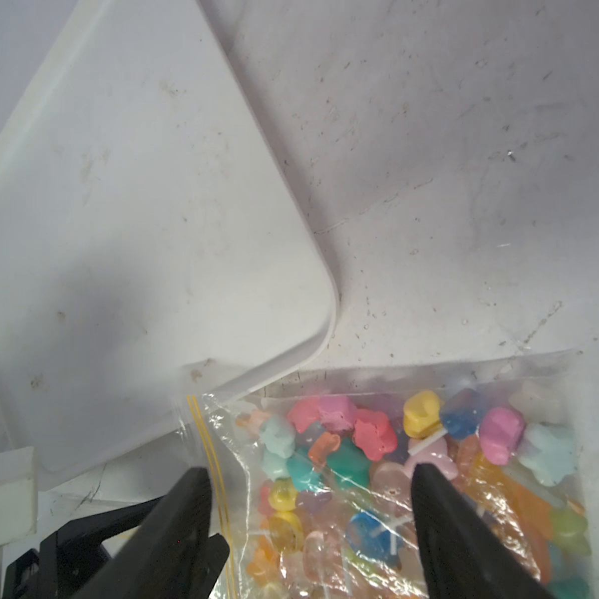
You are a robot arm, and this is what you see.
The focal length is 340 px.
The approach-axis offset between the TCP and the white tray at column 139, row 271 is 167 millimetres.
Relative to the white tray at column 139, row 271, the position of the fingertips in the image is lower.
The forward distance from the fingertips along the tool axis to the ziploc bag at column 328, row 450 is 68 millimetres.
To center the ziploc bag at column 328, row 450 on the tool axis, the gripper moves 10 millimetres right and 68 millimetres down.
